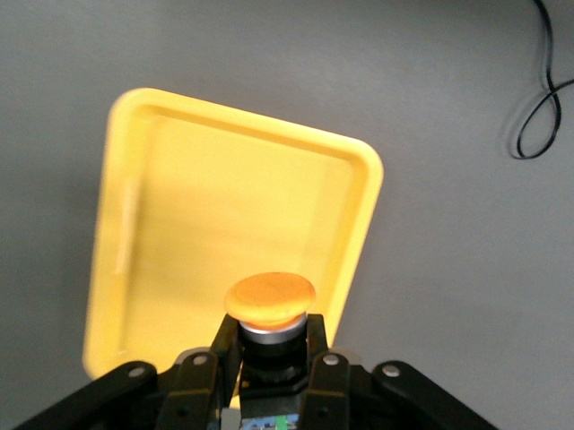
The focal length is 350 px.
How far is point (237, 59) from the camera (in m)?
0.34
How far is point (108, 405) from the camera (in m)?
0.10
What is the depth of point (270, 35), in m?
0.34
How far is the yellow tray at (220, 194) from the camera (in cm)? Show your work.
Actual span: about 26.9 cm
Opposite edges: (96, 229), (356, 261)
Apparent span = sqrt((356 - 96)^2 + (261 - 229)^2) = 262 px
Distance from the camera = focal length * actual span / apparent span = 350 * 26.9 / 262 = 35.9 cm
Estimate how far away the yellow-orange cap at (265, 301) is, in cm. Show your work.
Actual span: about 3.8 cm
Opposite edges: (224, 301), (313, 301)
Apparent span = 313 - 224 = 89 px
Distance from the camera = focal length * actual span / apparent span = 350 * 3.8 / 89 = 14.9 cm
